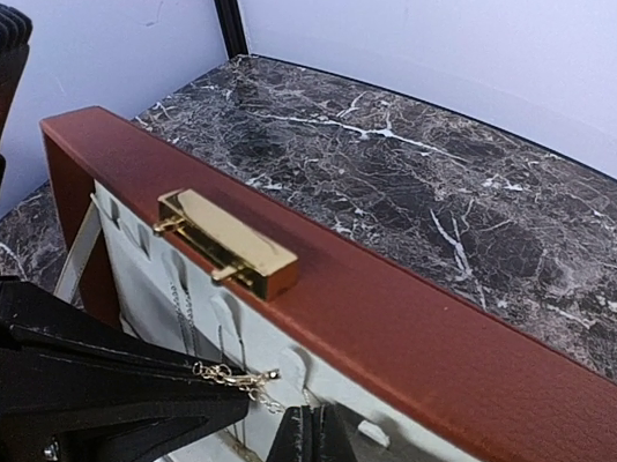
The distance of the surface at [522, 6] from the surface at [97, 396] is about 0.474 meters.
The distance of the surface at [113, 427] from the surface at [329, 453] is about 0.073 meters.
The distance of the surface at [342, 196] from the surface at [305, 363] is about 0.306 meters.
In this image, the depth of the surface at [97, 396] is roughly 0.081 meters.
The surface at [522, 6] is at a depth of 0.337 meters.
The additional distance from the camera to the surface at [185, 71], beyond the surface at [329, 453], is 0.578 meters.
